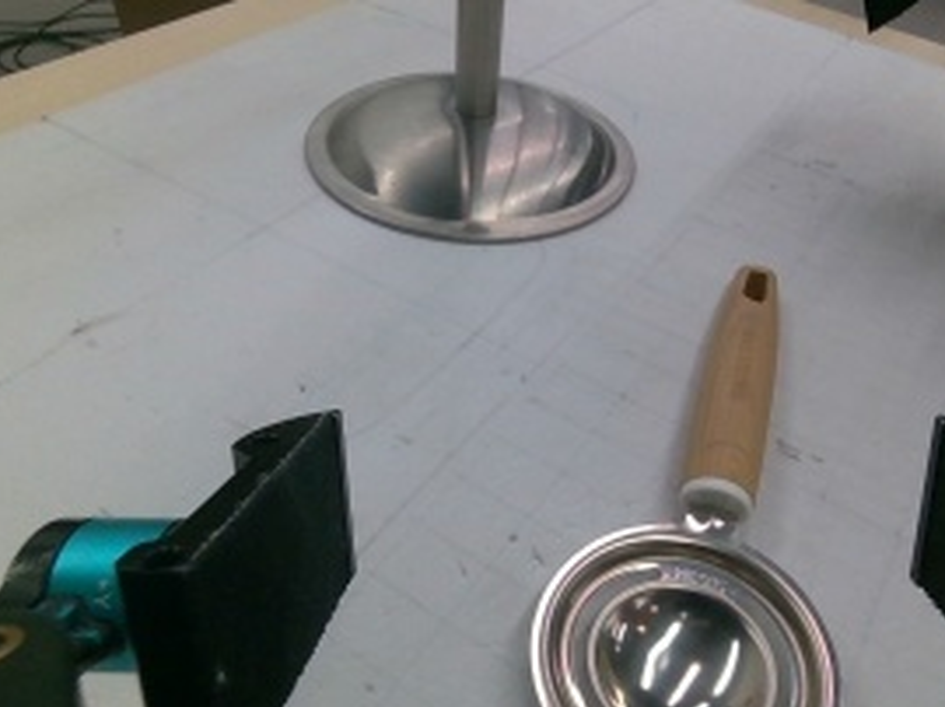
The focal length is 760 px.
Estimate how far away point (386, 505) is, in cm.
21.4
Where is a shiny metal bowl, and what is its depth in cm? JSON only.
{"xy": [680, 652], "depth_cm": 18.6}
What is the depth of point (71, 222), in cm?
28.2
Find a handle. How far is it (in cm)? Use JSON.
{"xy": [733, 411], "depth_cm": 22.9}
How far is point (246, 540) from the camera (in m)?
0.075
